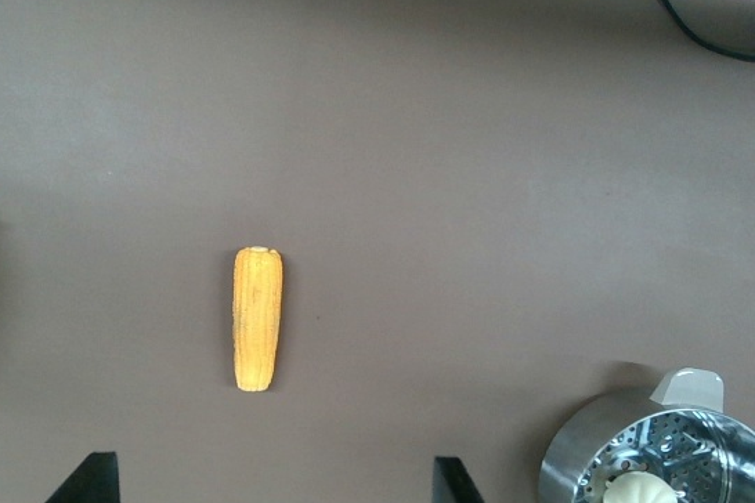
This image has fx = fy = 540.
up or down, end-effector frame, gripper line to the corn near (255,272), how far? In the gripper frame, the vertical correction needed to align with the corn near (255,272) is 1.6 cm up.
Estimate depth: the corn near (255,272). From the viewpoint of this photo, the corn near (255,272) is 55.4 cm away.
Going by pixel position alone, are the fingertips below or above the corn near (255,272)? The fingertips appear below the corn near (255,272) in the picture.
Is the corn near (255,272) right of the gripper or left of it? Horizontally, the corn near (255,272) is offset from the gripper to the left.
